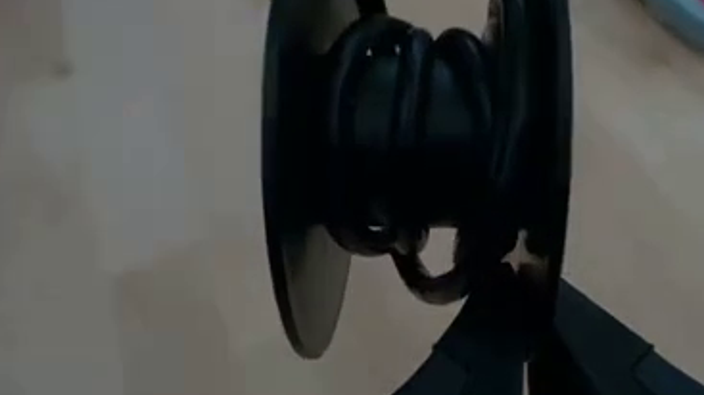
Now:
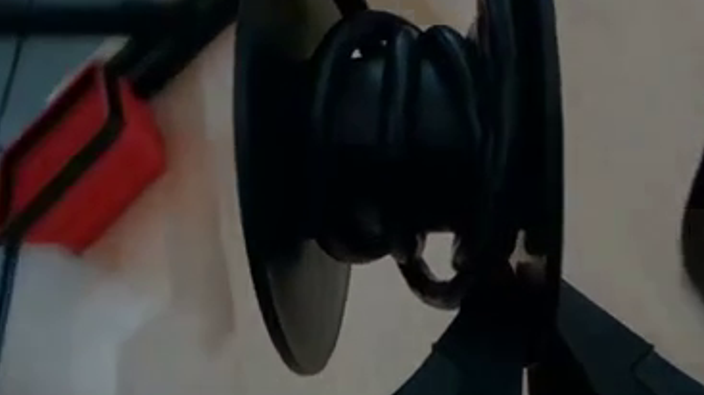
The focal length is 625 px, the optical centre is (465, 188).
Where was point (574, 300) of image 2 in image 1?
on the gripper
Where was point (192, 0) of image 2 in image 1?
out of view
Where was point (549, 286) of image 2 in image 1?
on the gripper
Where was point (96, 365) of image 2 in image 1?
out of view
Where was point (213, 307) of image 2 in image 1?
out of view
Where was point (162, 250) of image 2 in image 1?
out of view
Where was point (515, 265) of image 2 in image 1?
on the gripper
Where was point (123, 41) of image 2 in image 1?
out of view
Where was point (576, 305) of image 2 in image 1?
on the gripper
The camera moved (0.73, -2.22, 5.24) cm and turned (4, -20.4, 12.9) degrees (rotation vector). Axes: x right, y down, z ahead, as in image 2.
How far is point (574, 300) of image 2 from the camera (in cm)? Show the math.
Match in image 1: it moves with the camera, so can't triangulate
Depth ≈ 9.1 cm
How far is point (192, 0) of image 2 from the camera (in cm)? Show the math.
Match in image 1: out of view, so can't triangulate
Depth ≈ 48.5 cm
